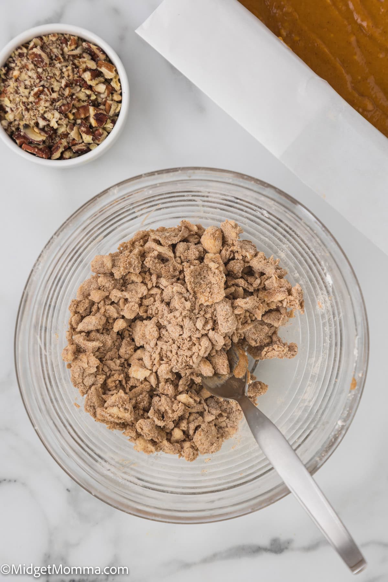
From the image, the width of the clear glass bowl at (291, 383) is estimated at 22.7 centimeters.
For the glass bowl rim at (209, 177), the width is 22.1 centimeters.
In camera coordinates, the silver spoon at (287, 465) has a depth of 36.8 centimeters.
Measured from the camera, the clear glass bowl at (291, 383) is 43.0 centimeters away.
